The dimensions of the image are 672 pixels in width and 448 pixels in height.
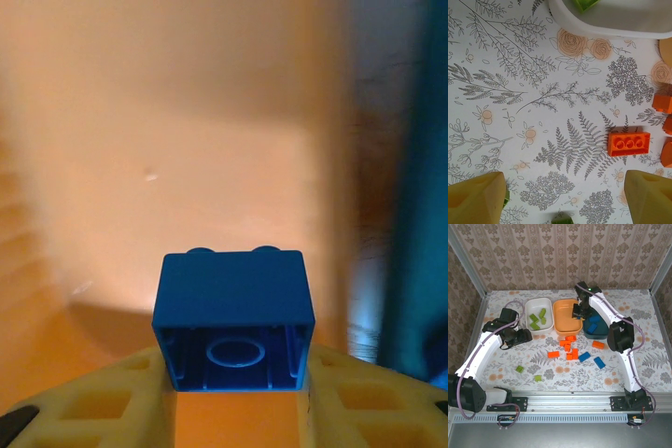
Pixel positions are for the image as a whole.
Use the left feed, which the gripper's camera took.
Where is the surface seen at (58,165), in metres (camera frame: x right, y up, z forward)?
(-0.079, 0.028, 0.174)

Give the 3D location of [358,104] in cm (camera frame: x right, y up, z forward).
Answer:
(4.9, 4.3, 13.0)

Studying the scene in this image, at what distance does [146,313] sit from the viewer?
0.191 m

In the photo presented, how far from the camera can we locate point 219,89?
0.144 meters

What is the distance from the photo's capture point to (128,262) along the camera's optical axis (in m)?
0.183

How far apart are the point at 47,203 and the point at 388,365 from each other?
175 millimetres

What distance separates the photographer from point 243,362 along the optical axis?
7.9cm

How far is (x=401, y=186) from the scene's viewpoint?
5.26 inches

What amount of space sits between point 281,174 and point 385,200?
41 mm

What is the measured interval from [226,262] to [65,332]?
0.158 meters

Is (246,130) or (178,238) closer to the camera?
(246,130)

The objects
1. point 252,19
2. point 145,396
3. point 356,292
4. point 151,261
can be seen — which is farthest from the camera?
point 151,261

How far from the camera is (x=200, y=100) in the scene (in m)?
0.147

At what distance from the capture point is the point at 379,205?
139 millimetres

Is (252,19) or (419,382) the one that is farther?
(252,19)

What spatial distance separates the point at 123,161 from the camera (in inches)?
6.52

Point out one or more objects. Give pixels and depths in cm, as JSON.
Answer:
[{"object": "orange tub", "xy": [162, 140], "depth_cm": 15.7}, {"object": "blue brick", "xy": [234, 317], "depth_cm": 6.6}]

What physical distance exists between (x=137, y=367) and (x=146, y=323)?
11.8cm
